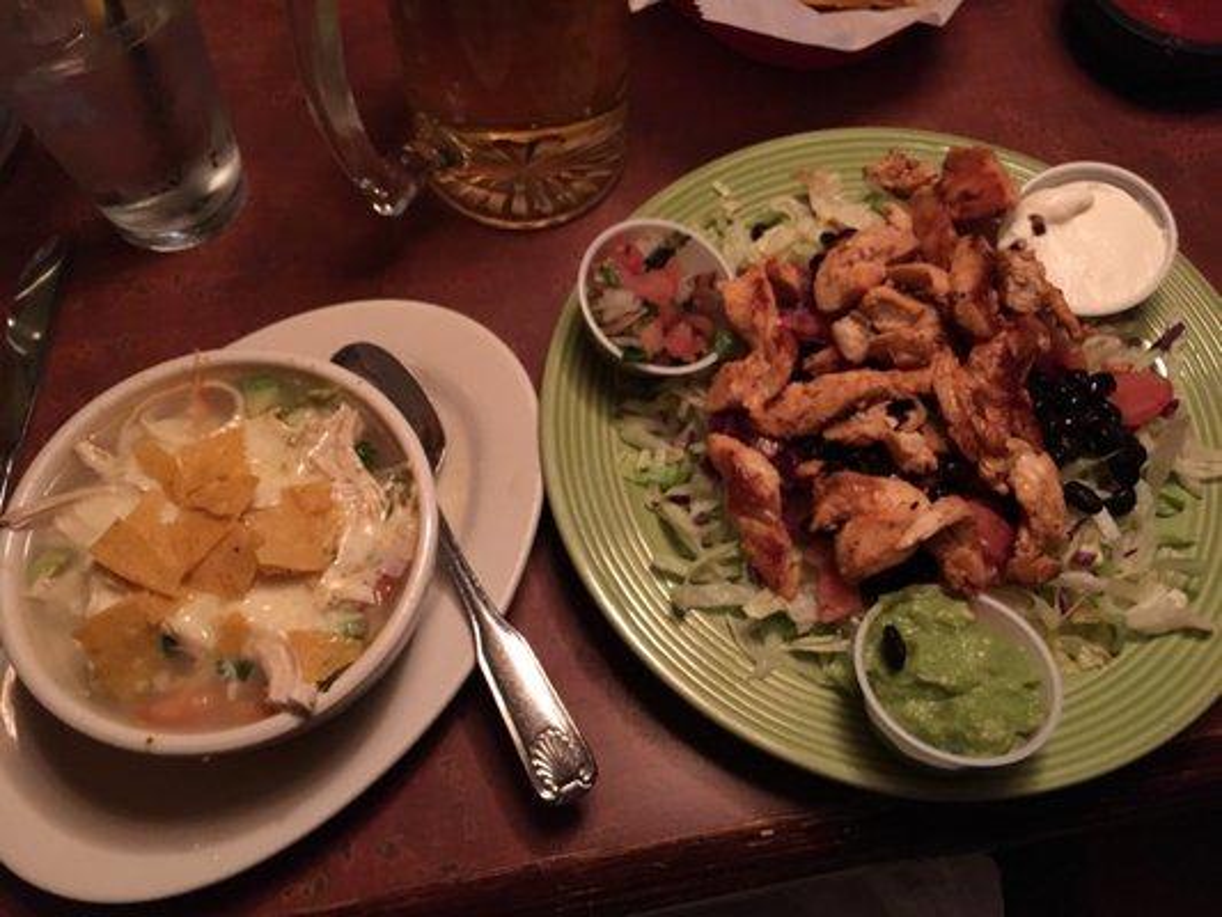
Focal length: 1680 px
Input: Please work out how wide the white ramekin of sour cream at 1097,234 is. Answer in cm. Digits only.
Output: 6.6
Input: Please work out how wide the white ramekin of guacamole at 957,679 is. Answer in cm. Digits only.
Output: 7.2
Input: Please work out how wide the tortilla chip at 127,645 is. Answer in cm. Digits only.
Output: 3.3
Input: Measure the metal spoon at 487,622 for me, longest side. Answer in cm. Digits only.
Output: 16.7
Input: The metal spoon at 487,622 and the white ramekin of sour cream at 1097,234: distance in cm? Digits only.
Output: 29.6
